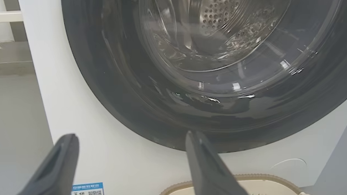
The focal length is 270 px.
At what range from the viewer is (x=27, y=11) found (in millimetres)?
330

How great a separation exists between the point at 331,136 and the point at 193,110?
1.127ft

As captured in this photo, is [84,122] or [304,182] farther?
[304,182]

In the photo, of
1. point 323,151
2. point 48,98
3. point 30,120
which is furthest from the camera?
point 30,120

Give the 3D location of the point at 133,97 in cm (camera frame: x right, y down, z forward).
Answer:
(-5.9, 0.1, 40.1)

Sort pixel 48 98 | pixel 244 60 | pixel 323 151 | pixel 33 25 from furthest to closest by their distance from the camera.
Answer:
pixel 323 151
pixel 244 60
pixel 48 98
pixel 33 25

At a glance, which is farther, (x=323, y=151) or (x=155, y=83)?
(x=323, y=151)

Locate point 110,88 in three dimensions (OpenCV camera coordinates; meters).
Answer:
(-0.088, -0.012, 0.380)

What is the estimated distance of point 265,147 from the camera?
580mm

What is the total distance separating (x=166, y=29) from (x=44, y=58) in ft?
0.606

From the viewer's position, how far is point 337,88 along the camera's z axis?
47.1 cm

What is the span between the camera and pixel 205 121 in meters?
0.460

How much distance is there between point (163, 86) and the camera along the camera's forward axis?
427mm

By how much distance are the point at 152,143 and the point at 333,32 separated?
33.2 centimetres

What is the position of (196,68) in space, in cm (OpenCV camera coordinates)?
(3.9, -4.9, 47.4)

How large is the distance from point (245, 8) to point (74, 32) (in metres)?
0.274

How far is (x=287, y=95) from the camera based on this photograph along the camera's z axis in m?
0.477

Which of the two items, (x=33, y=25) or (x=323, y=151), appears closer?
(x=33, y=25)

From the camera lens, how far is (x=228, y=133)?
480mm

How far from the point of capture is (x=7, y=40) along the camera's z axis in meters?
1.053

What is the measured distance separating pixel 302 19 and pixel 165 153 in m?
0.322

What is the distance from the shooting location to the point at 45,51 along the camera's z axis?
36.3cm

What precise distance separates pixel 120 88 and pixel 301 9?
31.1 centimetres
